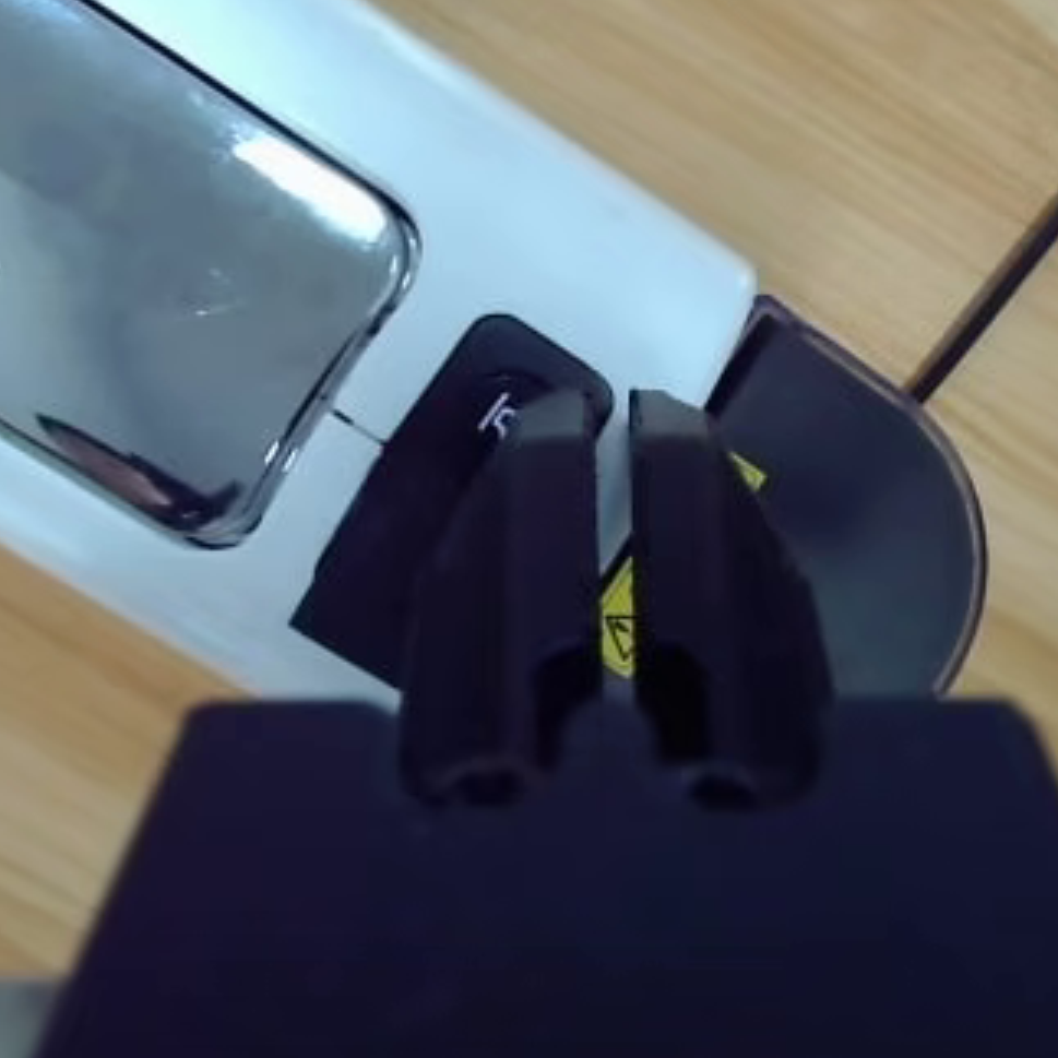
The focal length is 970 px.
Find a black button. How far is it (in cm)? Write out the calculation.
Pixel: (499, 368)
Endpoints: (337, 654), (556, 348)
Apparent size = sqrt((556 - 337)**2 + (654 - 348)**2) = 376 px
Physical size ~ 4.8 cm
Depth = focal length * physical size / apparent size = 970 * 4.8 / 376 = 12.4 cm
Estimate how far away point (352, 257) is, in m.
0.118
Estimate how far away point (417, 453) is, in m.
0.119
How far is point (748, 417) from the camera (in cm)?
17.3
